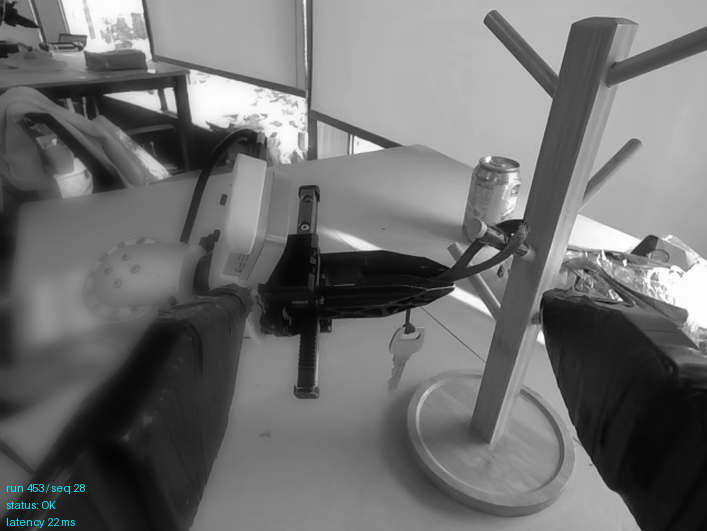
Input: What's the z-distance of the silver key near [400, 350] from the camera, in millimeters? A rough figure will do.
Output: 299 millimetres
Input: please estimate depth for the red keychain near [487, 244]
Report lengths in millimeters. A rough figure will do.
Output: 211 millimetres
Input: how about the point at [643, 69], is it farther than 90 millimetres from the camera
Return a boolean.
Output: True
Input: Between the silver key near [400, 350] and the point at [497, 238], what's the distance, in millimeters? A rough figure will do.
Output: 120 millimetres
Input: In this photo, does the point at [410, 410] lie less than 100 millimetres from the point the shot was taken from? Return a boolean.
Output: False
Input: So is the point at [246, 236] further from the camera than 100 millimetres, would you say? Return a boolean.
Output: True
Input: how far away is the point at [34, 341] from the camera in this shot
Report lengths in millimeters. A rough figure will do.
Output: 225 millimetres
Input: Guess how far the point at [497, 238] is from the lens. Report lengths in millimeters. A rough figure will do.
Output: 211 millimetres
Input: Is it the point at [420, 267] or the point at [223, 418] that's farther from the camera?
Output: The point at [420, 267]
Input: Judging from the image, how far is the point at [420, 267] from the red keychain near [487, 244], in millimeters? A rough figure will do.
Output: 44 millimetres
